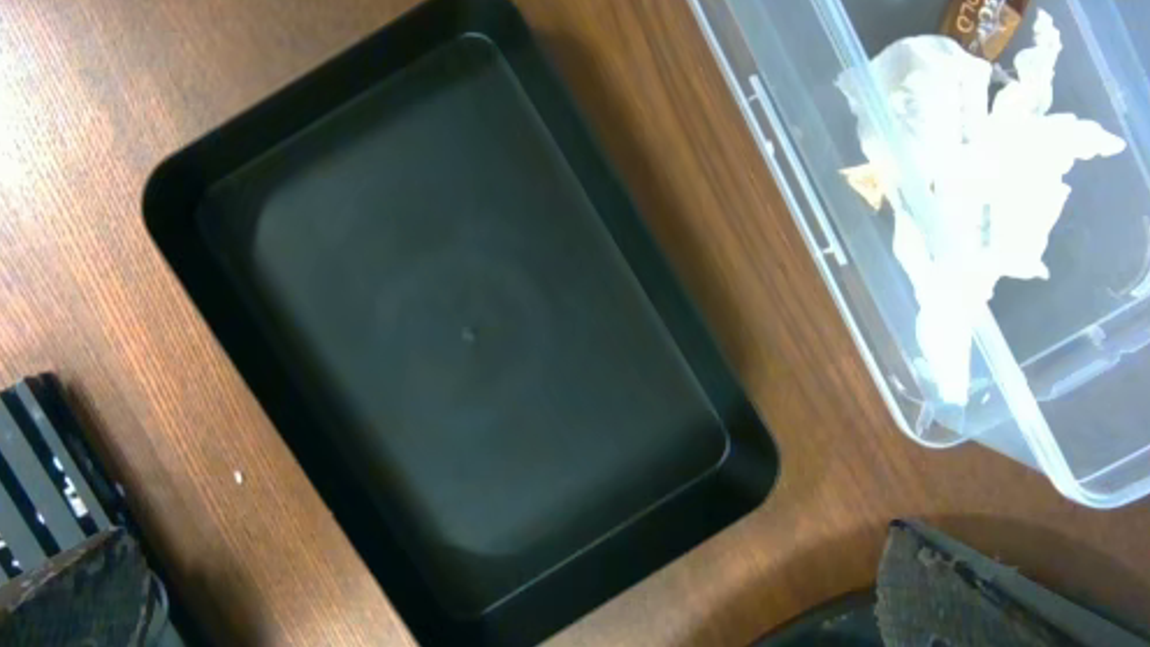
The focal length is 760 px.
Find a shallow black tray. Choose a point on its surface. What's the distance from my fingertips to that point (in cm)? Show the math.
Where the fingertips would meet: pixel (511, 567), depth ≈ 9.5 cm
Shallow black tray: pixel (395, 228), depth ≈ 36.2 cm
Forward = object depth − fingertip depth = 36.2 − 9.5 = 26.7 cm
Right of the fingertips ≈ -5.8 cm
Down from the fingertips ≈ -6.9 cm
Distance = √(forward² + right² + down²) = √(26.7² + (-5.8)² + (-6.9)²) = 28.2 cm
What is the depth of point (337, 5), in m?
0.355
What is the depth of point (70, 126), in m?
0.349
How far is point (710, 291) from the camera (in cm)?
37.8
